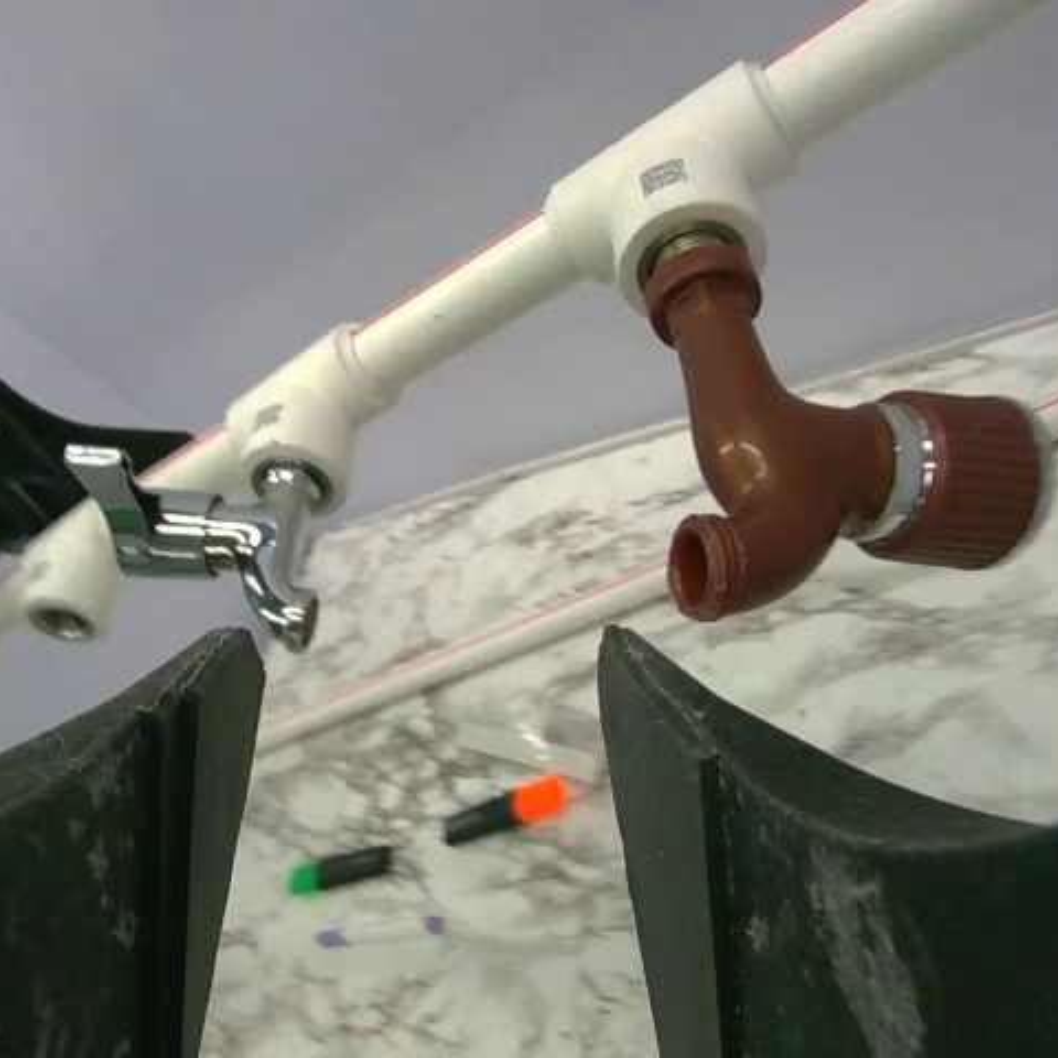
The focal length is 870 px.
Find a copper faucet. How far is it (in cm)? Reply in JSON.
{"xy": [933, 479], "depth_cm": 16.7}
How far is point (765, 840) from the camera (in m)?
0.07
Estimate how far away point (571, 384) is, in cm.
80.1
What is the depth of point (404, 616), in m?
0.89
